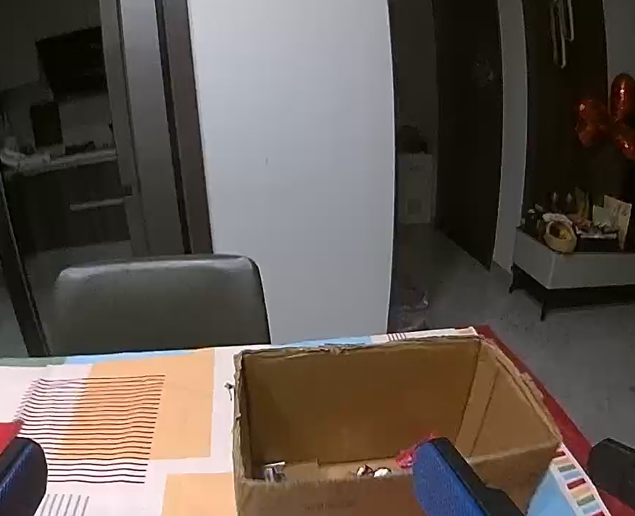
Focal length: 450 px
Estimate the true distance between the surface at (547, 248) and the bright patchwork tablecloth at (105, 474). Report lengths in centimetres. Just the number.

228

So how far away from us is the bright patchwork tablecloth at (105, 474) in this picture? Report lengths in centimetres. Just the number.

40

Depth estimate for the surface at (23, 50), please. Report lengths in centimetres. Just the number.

271

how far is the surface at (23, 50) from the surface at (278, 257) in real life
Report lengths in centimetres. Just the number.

301

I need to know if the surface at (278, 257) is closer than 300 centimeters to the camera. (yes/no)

yes

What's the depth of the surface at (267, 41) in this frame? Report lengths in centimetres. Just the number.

121

